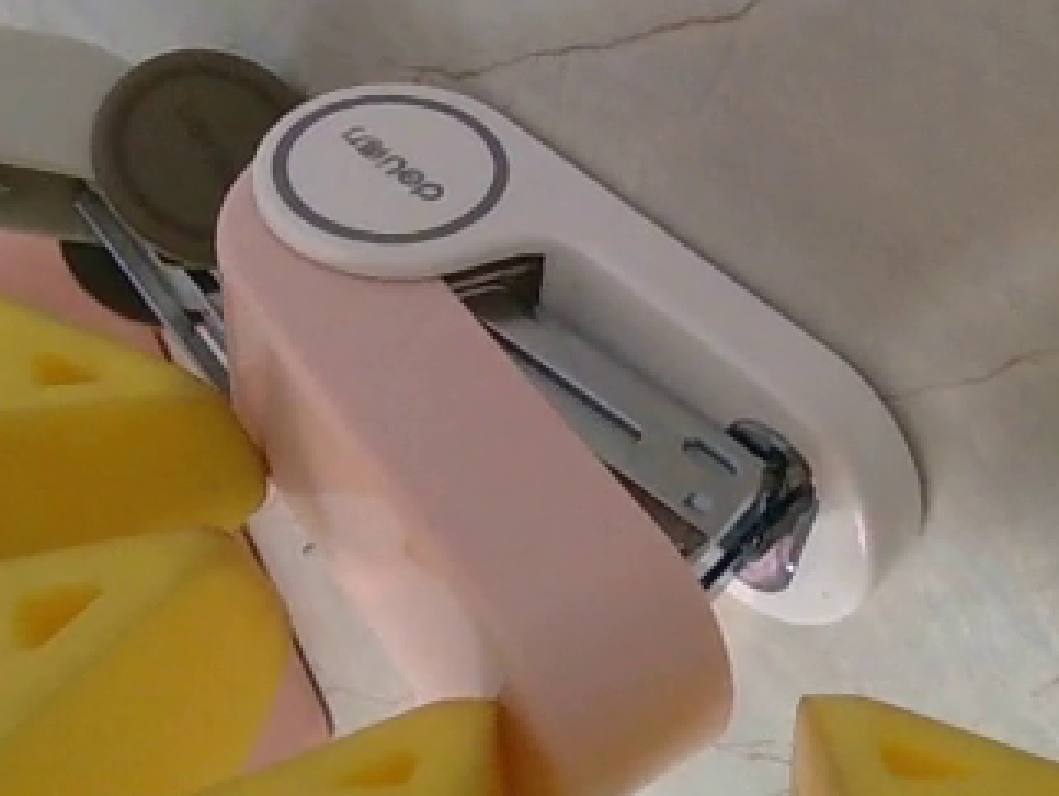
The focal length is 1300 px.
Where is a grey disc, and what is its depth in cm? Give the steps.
Location: (202, 126)
Endpoints: (133, 229), (226, 55)
Apparent size = √((226 − 133)² + (229 − 55)²) = 197 px
Actual size ≈ 2.3 cm
Distance = focal length × actual size ÷ apparent size = 1300 × 2.3 ÷ 197 = 15.2 cm
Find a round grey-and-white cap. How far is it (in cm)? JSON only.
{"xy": [389, 182], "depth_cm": 11.5}
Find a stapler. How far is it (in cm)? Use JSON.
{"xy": [455, 488], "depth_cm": 9.4}
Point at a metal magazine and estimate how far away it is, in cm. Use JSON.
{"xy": [646, 439], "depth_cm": 10.7}
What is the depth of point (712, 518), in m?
0.102
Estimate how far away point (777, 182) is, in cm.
10.4
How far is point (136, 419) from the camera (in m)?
0.109
